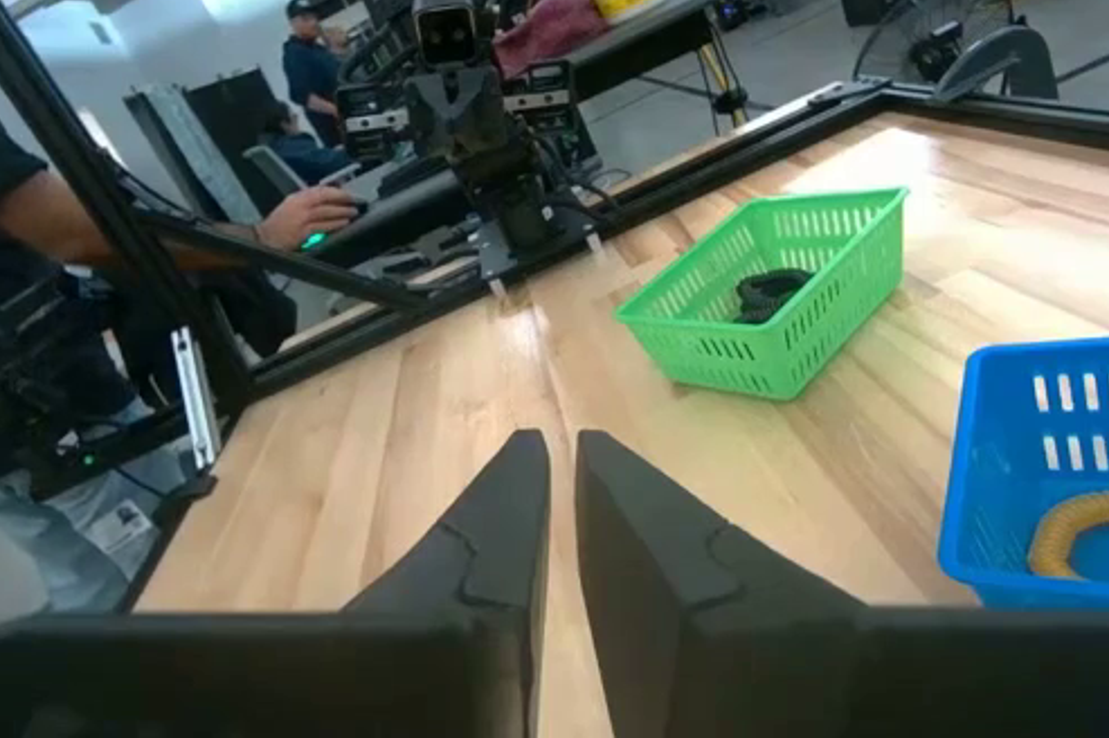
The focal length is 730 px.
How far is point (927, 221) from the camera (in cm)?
48.9
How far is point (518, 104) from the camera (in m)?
0.58
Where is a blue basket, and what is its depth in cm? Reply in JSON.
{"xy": [1087, 412], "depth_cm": 25.8}
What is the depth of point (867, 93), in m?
0.73
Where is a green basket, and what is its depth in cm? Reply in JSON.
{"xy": [756, 367], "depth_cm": 37.5}
